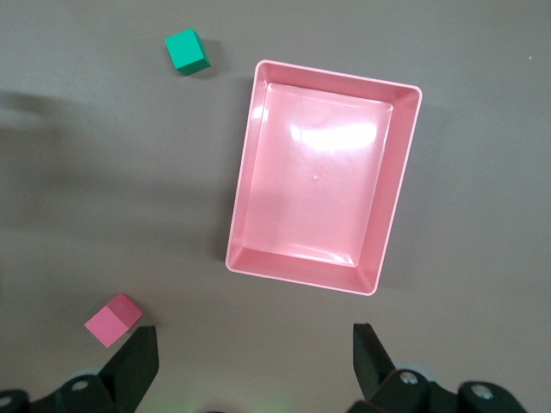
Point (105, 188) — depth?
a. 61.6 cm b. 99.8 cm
a. 61.6 cm
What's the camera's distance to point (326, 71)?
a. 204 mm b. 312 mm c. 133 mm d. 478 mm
d. 478 mm
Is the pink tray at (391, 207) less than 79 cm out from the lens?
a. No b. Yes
b. Yes
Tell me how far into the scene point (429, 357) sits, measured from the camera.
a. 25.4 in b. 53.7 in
a. 25.4 in
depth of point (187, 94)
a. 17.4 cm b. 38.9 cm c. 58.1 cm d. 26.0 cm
c. 58.1 cm
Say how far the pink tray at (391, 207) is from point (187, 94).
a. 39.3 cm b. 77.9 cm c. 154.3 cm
a. 39.3 cm
